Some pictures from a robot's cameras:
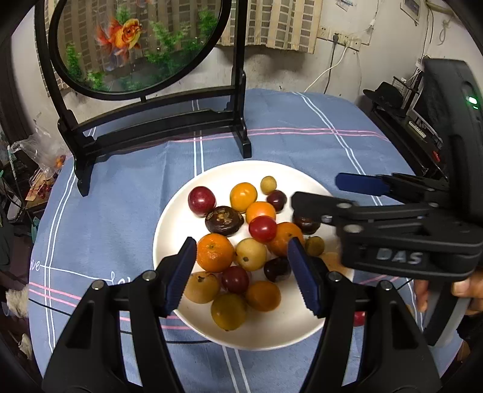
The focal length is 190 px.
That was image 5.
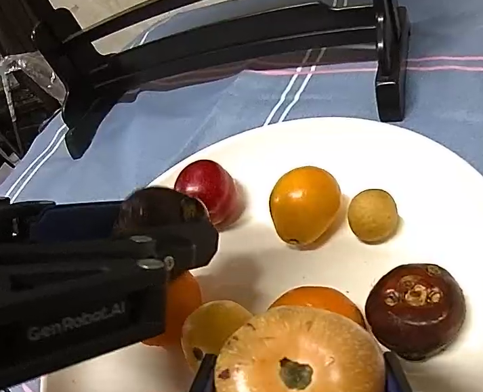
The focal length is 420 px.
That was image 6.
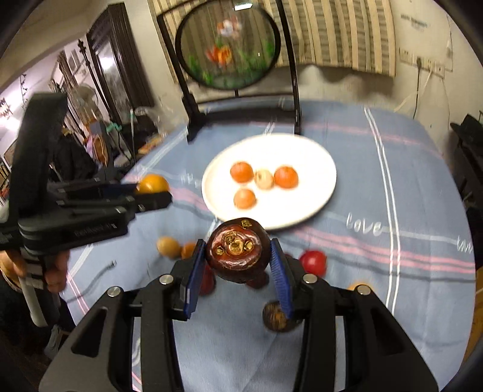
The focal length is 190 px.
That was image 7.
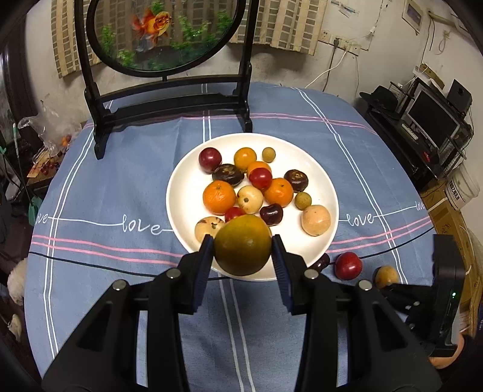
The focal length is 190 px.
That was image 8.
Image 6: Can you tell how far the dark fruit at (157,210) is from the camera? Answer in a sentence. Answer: From where the picture was taken, the dark fruit at (157,210) is about 16.9 cm away.
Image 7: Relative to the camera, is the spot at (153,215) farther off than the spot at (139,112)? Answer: no
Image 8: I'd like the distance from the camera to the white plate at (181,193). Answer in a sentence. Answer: The range from the camera to the white plate at (181,193) is 26.0 cm.
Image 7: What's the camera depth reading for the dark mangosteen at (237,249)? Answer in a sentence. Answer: The image puts the dark mangosteen at (237,249) at a depth of 10.6 cm.
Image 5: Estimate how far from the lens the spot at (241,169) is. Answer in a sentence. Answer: The distance from the camera to the spot at (241,169) is 27.8 cm.
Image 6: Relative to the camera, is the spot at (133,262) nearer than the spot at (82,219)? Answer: yes
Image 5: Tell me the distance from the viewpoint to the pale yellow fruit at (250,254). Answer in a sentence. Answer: Relative to the camera, the pale yellow fruit at (250,254) sits at a depth of 19.3 cm.
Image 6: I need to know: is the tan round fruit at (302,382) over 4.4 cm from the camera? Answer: yes
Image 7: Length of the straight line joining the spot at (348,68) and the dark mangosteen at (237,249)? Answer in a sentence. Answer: Measured in 3D, the distance from the spot at (348,68) to the dark mangosteen at (237,249) is 111.6 cm.
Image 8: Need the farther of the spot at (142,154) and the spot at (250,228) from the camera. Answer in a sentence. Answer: Of the spot at (142,154) and the spot at (250,228), the one sitting further away is the spot at (142,154).
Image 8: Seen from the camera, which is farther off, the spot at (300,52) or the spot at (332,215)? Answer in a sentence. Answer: Between the spot at (300,52) and the spot at (332,215), the one lying at greater depth is the spot at (300,52).
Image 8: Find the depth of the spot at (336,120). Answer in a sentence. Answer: The spot at (336,120) lies at roughly 44.5 cm from the camera.
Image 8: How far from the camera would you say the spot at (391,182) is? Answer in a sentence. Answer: Seen from the camera, the spot at (391,182) lies at a depth of 33.8 cm.
